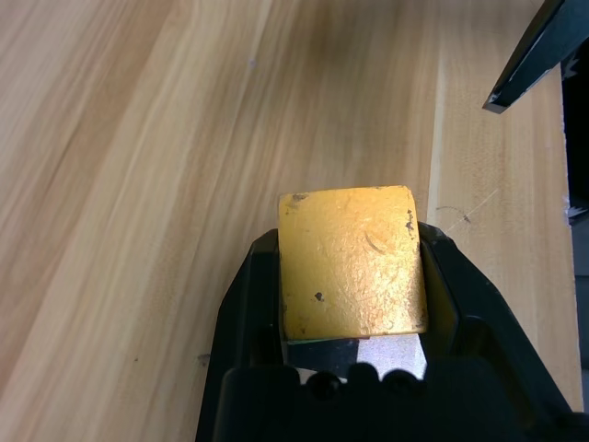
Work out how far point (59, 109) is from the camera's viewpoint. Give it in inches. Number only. 9.8
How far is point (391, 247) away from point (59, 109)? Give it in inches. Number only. 9.9
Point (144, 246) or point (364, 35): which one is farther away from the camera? point (364, 35)
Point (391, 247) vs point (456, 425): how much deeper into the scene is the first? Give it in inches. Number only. 2.2
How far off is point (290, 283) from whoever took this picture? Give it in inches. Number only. 4.3
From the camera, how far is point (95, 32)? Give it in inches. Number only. 10.6
